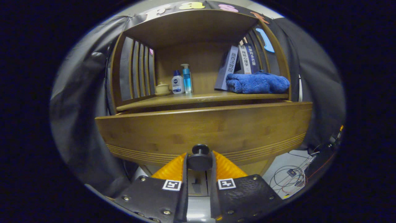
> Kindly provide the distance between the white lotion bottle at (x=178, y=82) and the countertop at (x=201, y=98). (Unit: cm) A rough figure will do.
32 cm
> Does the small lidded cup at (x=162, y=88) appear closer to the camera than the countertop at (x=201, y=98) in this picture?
No
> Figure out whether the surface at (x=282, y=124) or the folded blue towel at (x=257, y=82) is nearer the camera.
The surface at (x=282, y=124)
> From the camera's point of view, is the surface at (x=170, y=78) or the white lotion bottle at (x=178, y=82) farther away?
The surface at (x=170, y=78)
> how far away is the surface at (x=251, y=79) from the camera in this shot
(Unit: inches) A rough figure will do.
9 in
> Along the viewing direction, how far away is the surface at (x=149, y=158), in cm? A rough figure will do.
16 cm
